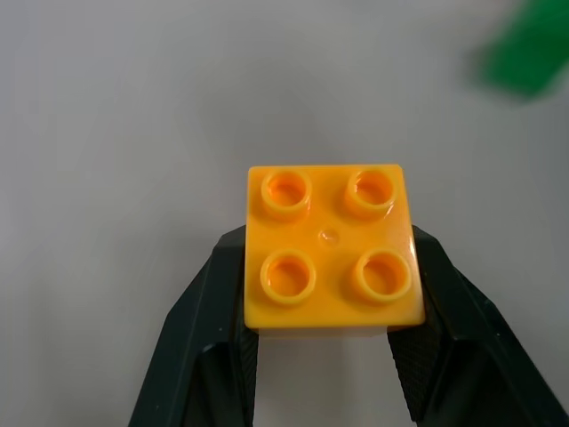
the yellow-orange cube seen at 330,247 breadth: 0.034 m
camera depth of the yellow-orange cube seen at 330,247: 0.071 m
